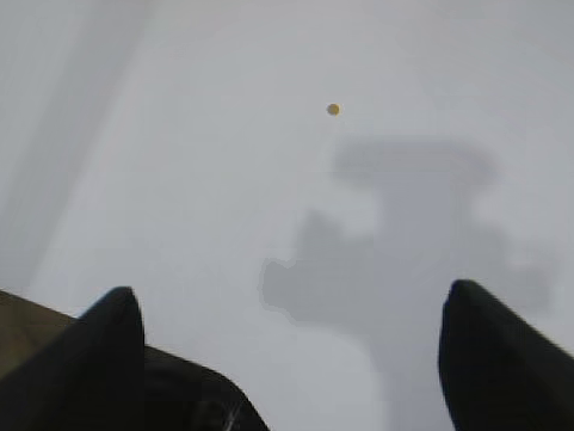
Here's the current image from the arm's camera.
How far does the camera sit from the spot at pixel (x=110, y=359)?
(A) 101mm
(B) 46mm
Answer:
A
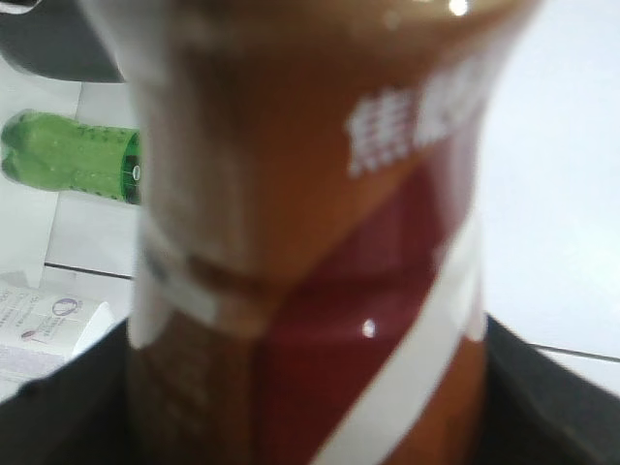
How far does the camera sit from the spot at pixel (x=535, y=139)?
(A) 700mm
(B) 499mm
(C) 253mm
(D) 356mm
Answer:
B
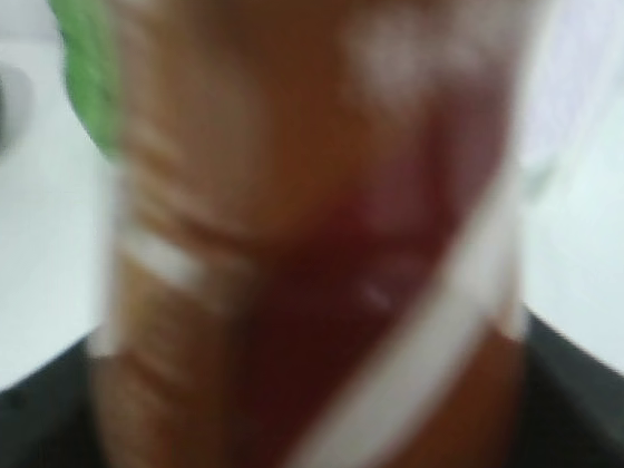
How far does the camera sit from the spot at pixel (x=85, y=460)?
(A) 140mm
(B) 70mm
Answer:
B
